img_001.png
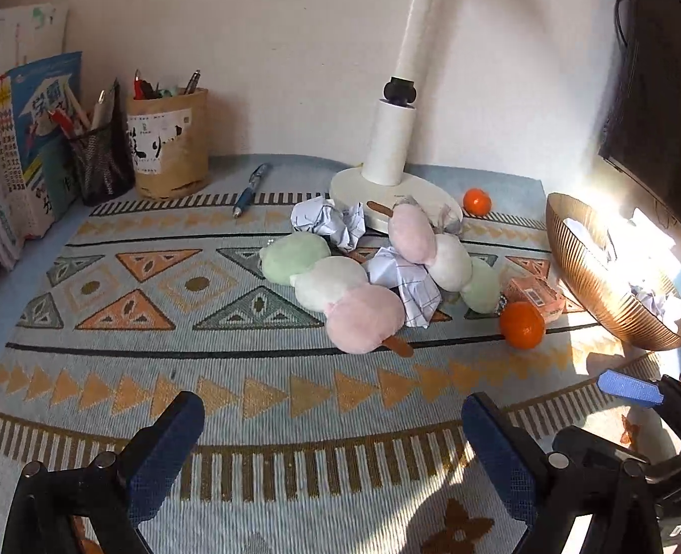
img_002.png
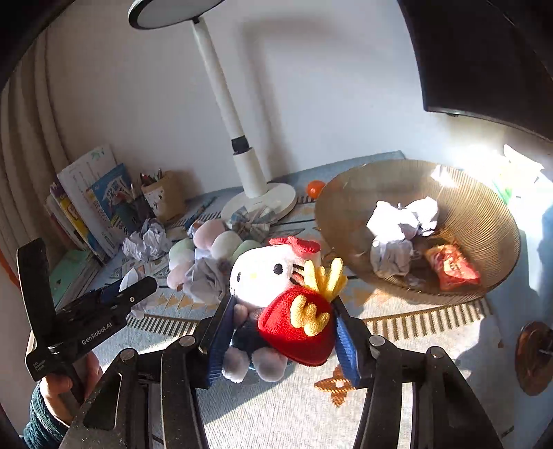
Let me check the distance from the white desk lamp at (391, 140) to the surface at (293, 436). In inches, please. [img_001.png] 12.3 inches
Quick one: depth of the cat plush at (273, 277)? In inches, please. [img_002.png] 4.4 inches
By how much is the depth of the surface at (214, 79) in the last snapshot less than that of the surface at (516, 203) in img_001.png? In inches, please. 6.2 inches
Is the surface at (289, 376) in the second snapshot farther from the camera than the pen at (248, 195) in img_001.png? No
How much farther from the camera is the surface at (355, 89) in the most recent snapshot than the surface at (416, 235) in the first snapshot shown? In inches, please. 4.7 inches
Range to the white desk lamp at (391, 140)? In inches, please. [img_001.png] 12.8 inches
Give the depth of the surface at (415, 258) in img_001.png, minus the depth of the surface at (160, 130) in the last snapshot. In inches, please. -8.8 inches
